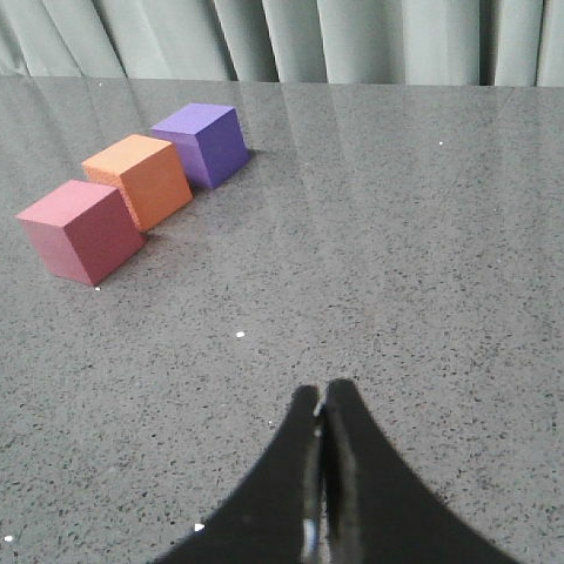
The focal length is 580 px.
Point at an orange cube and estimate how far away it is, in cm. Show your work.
Pixel: (142, 165)
Endpoints: (119, 141), (165, 218)
Apparent size = √((165 - 119)² + (218 - 141)²) = 90 px
Physical size ≈ 8.3 cm
Distance = focal length × physical size / apparent size = 580 × 8.3 / 90 = 53.5 cm
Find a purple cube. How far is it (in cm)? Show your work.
Pixel: (205, 134)
Endpoints: (183, 108), (233, 173)
Apparent size = √((233 - 183)² + (173 - 108)²) = 82 px
Physical size ≈ 8.2 cm
Distance = focal length × physical size / apparent size = 580 × 8.2 / 82 = 58.0 cm
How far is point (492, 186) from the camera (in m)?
0.486
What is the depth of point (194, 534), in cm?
6.8
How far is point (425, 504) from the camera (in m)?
0.073
